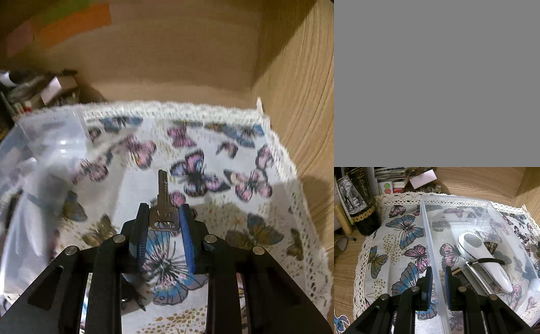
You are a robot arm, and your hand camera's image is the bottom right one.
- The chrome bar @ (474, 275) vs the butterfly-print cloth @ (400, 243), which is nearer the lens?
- the chrome bar
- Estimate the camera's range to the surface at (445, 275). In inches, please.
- 4.3 inches
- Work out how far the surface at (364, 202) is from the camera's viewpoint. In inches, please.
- 5.8 inches
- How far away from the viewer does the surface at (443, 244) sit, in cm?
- 20.1 centimetres
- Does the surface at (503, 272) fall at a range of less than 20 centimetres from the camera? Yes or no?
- yes
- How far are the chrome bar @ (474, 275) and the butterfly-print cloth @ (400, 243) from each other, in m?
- 0.152 metres
